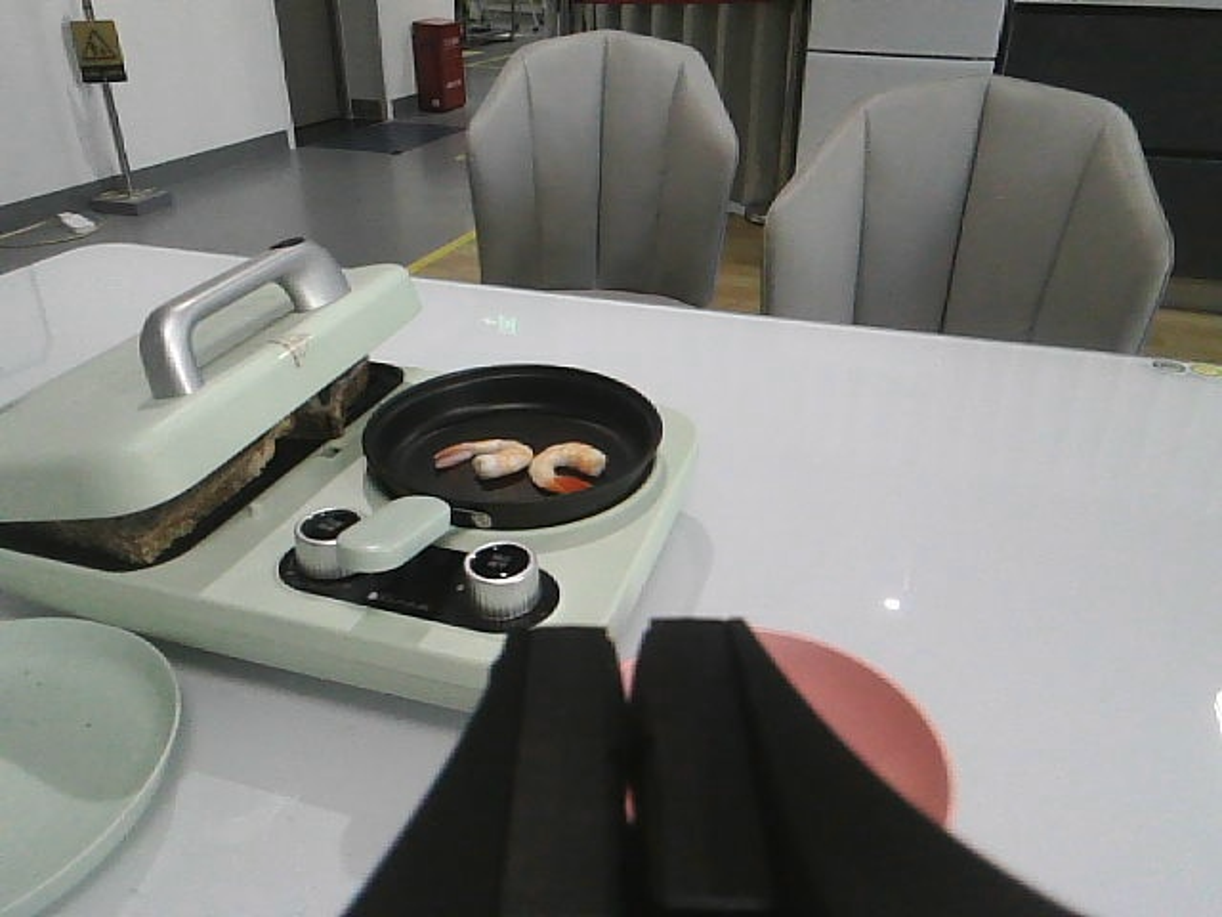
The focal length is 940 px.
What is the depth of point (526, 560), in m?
0.407
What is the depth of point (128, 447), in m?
0.401
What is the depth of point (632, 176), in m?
1.749
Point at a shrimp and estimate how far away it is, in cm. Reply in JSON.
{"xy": [579, 457], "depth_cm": 51.6}
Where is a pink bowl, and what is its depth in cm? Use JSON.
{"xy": [860, 702], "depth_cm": 36.0}
